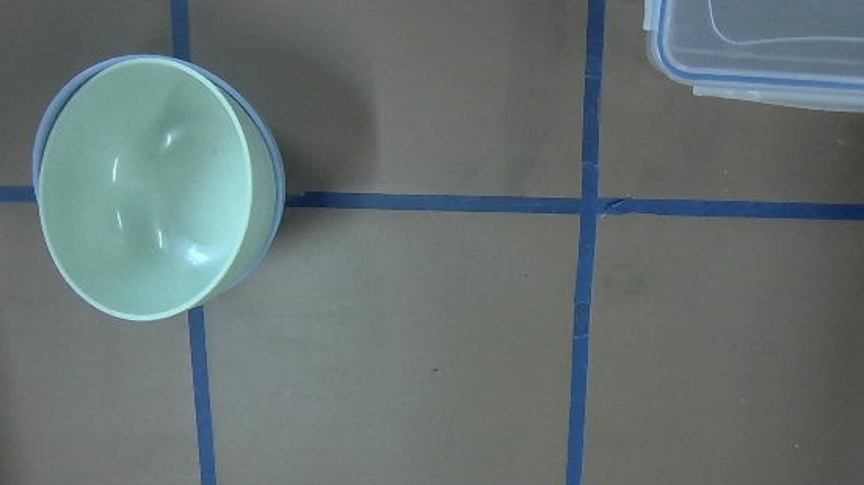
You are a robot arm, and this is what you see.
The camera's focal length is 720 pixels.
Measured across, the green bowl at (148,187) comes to 133 mm.
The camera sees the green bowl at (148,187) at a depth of 432 mm.
